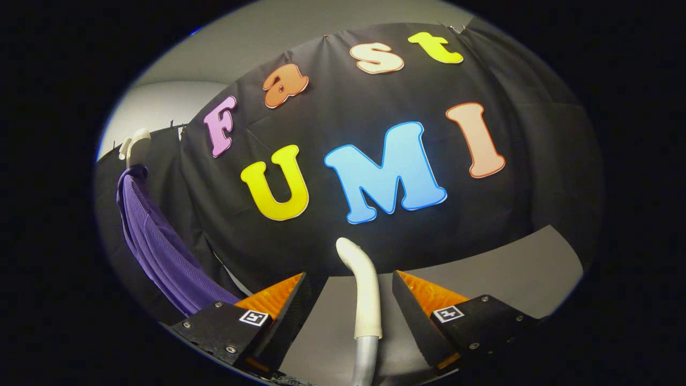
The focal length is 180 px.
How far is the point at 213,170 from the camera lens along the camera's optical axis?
0.697 metres

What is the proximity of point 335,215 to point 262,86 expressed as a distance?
0.742 m

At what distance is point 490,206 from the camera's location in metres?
0.476

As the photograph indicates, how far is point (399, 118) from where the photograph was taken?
0.484 m

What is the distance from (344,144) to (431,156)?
0.937 ft

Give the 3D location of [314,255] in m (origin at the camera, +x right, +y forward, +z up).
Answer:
(-0.146, 0.693, -0.267)

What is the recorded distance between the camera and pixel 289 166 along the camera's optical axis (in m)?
0.627

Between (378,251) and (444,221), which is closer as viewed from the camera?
(444,221)

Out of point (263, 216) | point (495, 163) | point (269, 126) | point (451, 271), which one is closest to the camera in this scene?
point (451, 271)

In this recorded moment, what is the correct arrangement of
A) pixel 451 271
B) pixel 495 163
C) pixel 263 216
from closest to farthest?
pixel 451 271 < pixel 495 163 < pixel 263 216

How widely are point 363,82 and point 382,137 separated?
24.8 cm

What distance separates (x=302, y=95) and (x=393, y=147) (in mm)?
416

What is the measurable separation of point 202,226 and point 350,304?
972mm

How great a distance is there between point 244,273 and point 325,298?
0.701m

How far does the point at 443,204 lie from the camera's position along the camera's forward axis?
521 millimetres

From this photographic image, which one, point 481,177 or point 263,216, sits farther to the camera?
point 263,216

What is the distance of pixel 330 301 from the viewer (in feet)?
0.963

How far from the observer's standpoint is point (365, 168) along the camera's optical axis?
55.9cm

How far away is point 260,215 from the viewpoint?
0.709 m

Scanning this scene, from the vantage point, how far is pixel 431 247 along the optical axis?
56.6cm

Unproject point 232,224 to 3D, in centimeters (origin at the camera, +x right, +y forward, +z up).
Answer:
(-58.8, 73.6, -14.1)

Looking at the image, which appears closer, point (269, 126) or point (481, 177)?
point (481, 177)

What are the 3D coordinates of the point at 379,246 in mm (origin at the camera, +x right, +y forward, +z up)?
(109, 614, -194)
